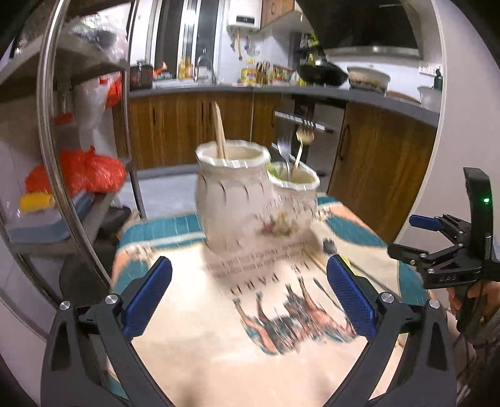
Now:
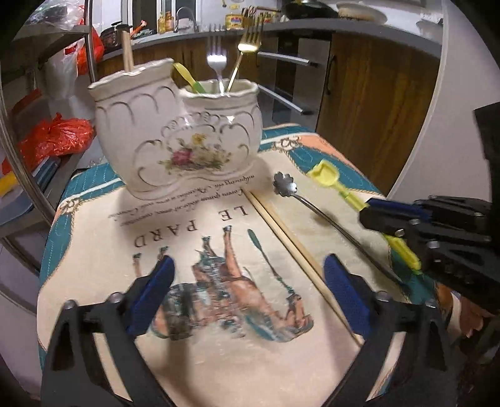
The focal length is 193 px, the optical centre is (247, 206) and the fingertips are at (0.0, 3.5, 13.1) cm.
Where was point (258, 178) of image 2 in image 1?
[310, 242]
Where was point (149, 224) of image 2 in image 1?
[241, 276]
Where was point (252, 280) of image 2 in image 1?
[323, 310]
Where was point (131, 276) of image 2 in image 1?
[237, 316]
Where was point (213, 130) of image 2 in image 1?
[294, 210]
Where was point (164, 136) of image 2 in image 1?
[264, 214]
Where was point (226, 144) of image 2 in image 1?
[299, 220]
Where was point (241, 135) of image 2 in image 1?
[309, 214]
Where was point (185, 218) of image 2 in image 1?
[268, 272]
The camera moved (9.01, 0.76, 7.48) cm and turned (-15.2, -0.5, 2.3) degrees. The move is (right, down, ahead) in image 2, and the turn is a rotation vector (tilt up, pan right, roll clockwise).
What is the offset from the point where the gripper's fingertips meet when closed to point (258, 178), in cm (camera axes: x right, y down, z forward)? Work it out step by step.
Same point in image 1: (310, 242)
Lens distortion: too large to triangulate
Estimated depth ≈ 21.8 cm
Right of the camera = (x − centre x) × depth ÷ focal length = (258 − 247) × 21.8 ÷ 193 = 1.2 cm
Down from the camera = (y − centre y) × depth ÷ focal length = (178 − 206) × 21.8 ÷ 193 = -3.2 cm
Offset = (right, down, depth) − fingertips = (1.2, -3.2, 21.8) − (0.0, 3.5, 13.1) = (1.2, -6.7, 8.7) cm
Between the fingers? no
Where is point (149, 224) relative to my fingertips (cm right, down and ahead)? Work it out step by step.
Same point in image 1: (241, 276)
Lens distortion: too large to triangulate
Estimated depth ≈ 16.7 cm
Right of the camera ≈ -9.4 cm
Down from the camera ≈ 1.8 cm
Offset = (right, down, depth) − fingertips = (-9.4, 1.8, 16.7) − (0.0, 3.5, 13.1) = (-9.4, -1.7, 3.6) cm
Between the fingers? no
